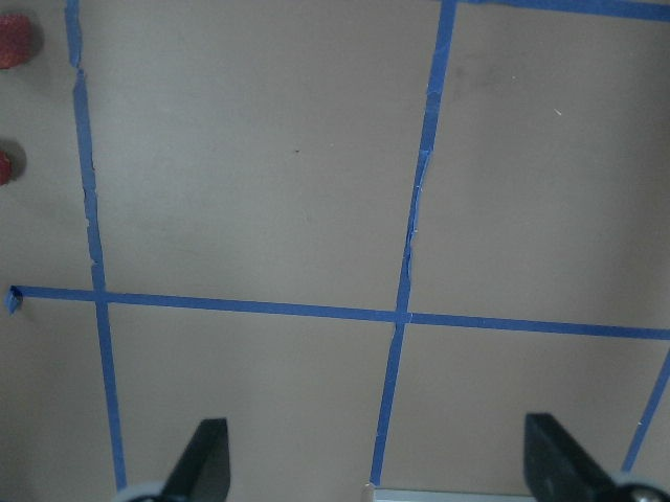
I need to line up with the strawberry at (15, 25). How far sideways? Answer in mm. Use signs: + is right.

-216

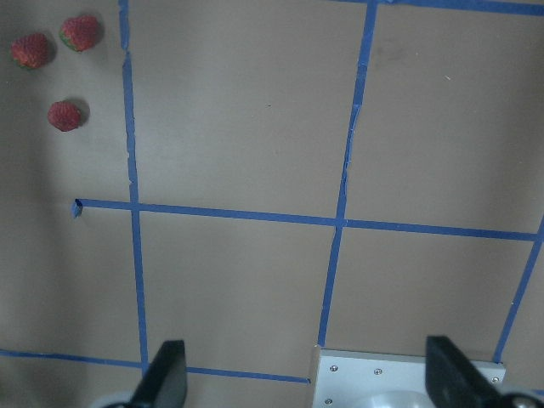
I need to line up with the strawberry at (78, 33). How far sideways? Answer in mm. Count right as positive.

-200

